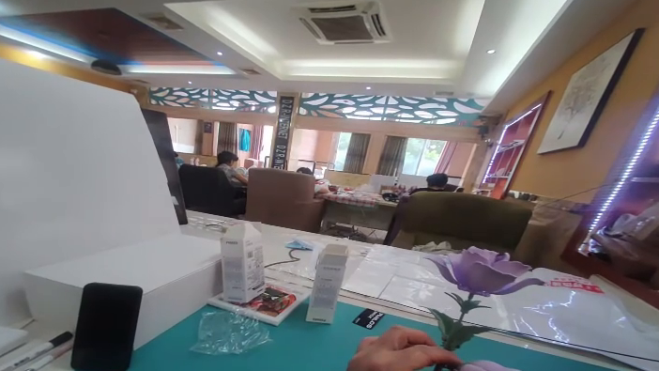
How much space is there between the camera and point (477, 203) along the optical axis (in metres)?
1.923

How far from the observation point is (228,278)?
0.598 meters

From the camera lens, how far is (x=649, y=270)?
3.197ft

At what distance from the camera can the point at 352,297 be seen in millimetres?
712

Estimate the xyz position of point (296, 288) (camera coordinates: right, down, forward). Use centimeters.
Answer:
(-8.6, 35.4, 71.6)

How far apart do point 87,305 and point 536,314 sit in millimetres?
1114

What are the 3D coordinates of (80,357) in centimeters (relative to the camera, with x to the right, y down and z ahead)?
(-37.5, 33.6, 36.9)

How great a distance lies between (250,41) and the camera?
5.724 m

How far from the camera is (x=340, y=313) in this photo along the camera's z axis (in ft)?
2.011

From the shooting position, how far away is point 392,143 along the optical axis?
8.100 meters

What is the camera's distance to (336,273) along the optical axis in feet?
1.802

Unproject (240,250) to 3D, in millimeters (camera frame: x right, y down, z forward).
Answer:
(-188, 179, 594)

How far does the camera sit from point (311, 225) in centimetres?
349.5

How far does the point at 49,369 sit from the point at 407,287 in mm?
818
